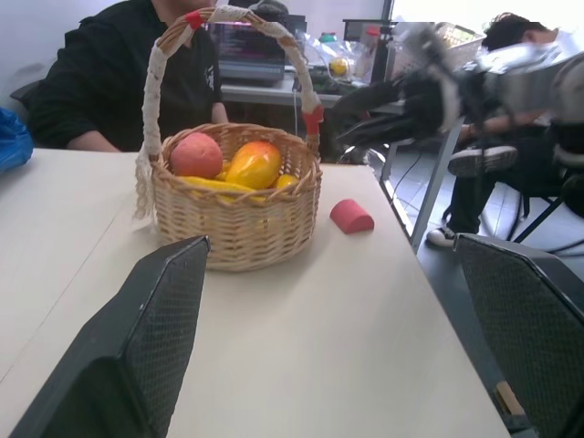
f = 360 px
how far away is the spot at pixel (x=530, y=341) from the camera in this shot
71 mm.
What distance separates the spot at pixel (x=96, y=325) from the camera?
61 mm.
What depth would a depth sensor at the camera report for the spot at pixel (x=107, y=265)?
408 mm.
